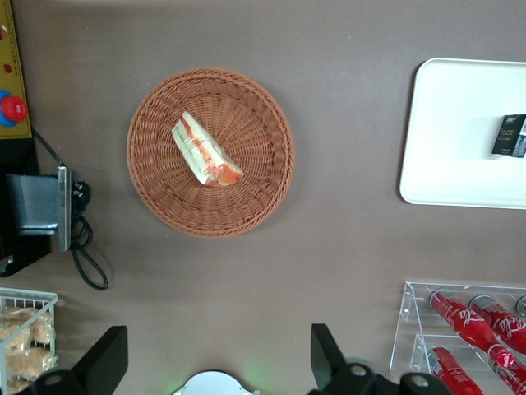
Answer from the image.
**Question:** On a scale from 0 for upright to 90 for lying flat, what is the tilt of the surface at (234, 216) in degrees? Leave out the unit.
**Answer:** 38

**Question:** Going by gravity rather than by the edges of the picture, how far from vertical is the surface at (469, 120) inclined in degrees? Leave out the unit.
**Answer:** 90

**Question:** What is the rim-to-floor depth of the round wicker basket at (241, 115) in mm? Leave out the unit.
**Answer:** 49

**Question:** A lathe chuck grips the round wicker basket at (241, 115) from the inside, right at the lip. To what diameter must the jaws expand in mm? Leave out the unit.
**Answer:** 275

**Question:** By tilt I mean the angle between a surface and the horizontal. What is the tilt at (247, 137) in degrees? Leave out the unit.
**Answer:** 3

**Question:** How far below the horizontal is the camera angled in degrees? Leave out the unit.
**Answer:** 78

